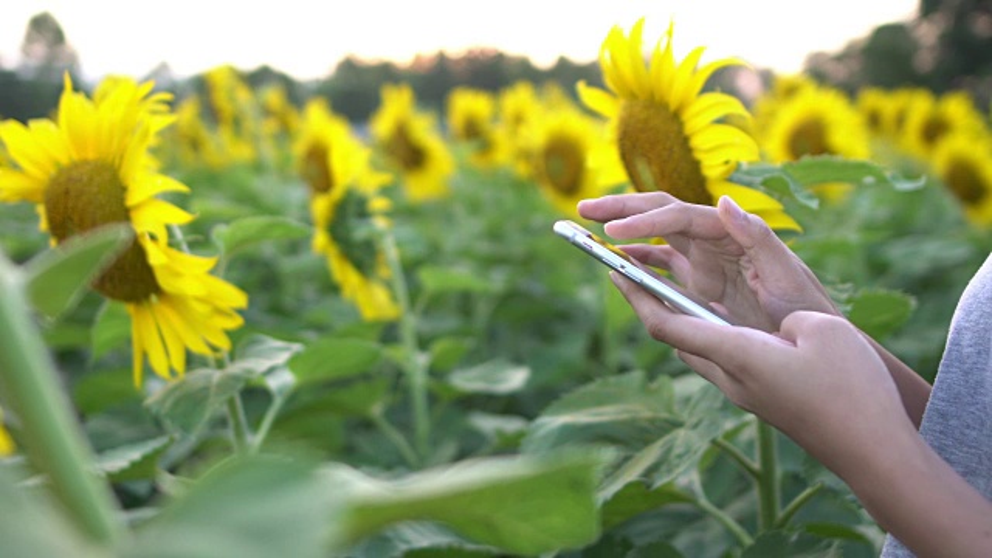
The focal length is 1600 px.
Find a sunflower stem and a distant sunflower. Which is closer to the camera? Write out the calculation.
Sunflower stem: at (411, 347), depth ≈ 187.2 cm
Distant sunflower: at (676, 124), depth ≈ 138.2 cm
Compare the depths: 138.2 < 187.2
Answer: distant sunflower
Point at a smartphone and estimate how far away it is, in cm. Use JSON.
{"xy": [637, 272], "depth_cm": 106.5}
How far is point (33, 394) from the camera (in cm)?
70.3
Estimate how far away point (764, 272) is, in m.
1.09
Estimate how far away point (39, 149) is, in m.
1.24
